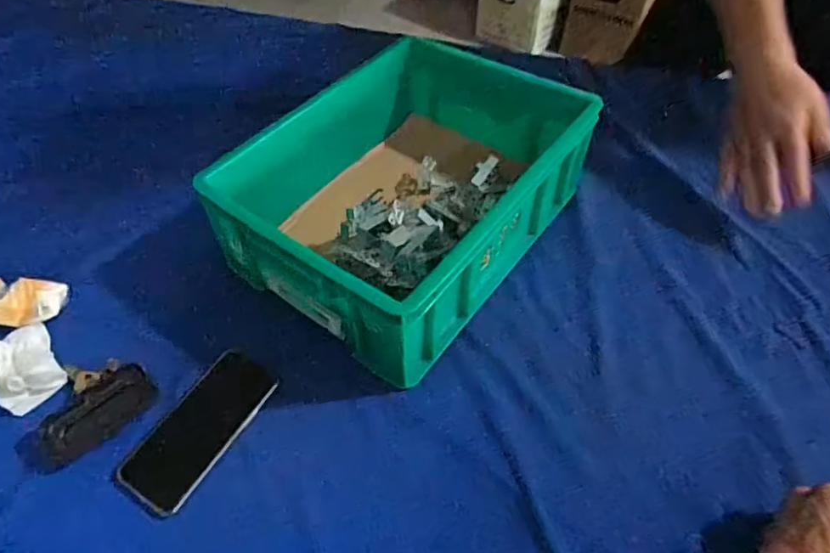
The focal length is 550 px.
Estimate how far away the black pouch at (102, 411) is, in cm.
55.8
